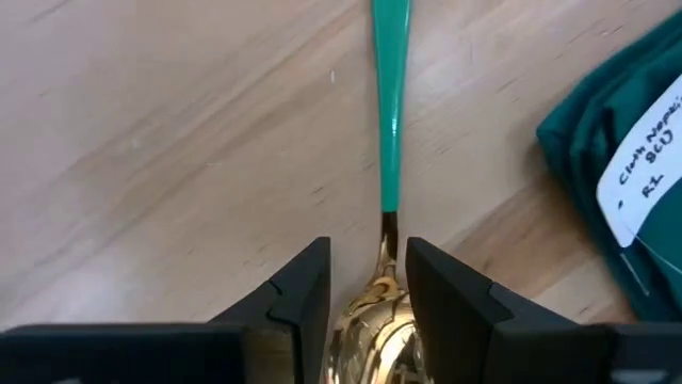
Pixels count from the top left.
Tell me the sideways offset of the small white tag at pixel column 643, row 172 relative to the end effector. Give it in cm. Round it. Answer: 8 centimeters to the right
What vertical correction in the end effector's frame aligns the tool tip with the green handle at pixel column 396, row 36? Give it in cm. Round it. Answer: 6 centimeters up
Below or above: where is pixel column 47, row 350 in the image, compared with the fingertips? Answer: below
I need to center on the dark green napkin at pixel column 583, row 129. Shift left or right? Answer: right
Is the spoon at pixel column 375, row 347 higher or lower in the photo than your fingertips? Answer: lower
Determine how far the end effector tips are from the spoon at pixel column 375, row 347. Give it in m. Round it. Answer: 0.03 meters
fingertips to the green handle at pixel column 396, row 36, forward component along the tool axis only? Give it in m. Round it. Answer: 0.01 meters
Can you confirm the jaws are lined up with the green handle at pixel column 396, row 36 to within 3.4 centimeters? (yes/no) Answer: no
